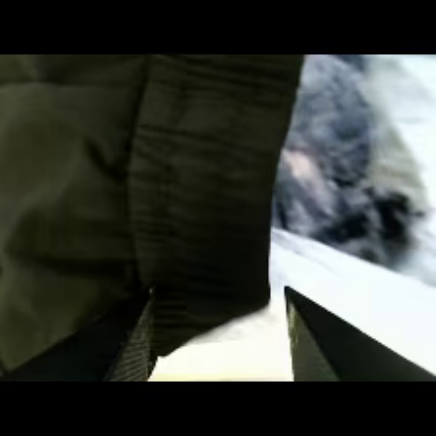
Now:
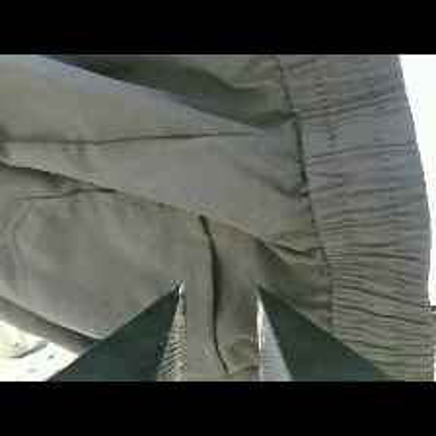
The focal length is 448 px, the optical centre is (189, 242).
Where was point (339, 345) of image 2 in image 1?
on the gripper
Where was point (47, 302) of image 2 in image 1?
out of view
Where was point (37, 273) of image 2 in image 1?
out of view
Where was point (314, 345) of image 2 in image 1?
on the gripper
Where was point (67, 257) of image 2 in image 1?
out of view
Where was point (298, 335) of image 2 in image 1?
on the gripper
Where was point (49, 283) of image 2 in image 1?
out of view
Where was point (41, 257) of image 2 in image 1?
out of view
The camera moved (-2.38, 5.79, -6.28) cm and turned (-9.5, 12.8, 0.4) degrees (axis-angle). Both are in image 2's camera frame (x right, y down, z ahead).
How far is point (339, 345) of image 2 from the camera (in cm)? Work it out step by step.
Match in image 1: it moves with the camera, so can't triangulate
Depth by eye ≈ 11.8 cm
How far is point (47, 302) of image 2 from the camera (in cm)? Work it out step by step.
Match in image 1: out of view, so can't triangulate
Depth by eye ≈ 28.4 cm
